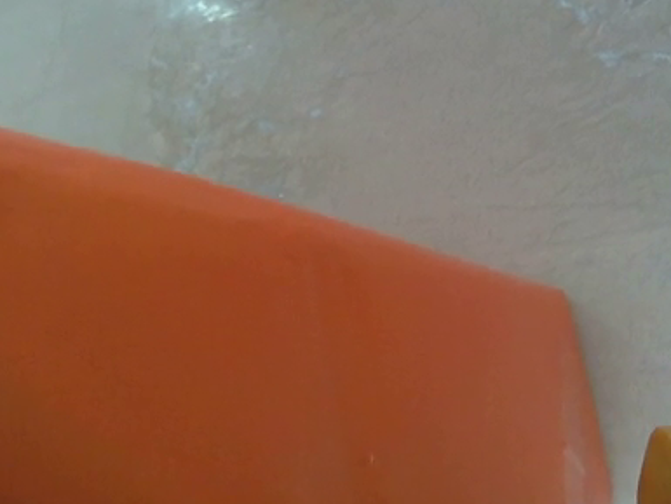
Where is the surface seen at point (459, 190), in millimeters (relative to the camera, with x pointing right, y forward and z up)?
(45, 245, 22)

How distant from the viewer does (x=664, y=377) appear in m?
0.205

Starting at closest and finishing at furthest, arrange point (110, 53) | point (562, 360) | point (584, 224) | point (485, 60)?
point (562, 360), point (584, 224), point (485, 60), point (110, 53)

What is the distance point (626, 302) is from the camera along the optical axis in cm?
21.3

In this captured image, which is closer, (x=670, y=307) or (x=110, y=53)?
(x=670, y=307)

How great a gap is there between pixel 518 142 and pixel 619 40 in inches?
1.85

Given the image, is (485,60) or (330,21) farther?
(330,21)

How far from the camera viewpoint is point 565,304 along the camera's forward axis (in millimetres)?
218

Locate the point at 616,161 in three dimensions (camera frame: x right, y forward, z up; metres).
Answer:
(0.092, 0.218, 0.030)

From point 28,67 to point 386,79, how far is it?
8.70 inches

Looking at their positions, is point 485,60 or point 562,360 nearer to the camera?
point 562,360

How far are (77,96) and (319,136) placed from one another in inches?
5.94

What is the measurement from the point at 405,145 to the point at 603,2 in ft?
0.281

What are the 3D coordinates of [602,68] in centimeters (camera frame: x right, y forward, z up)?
(9.0, 22.3, 6.2)

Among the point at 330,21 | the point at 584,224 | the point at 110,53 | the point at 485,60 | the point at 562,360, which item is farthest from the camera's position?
the point at 110,53

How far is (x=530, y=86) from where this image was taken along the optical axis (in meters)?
0.235

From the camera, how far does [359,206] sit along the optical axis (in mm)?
264

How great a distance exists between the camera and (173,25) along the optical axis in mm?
326

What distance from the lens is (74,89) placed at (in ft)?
1.168

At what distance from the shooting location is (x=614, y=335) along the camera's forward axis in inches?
8.41

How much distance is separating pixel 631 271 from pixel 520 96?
0.234ft

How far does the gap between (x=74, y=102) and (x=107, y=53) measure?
0.102 feet

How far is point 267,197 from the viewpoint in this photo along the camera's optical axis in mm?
286
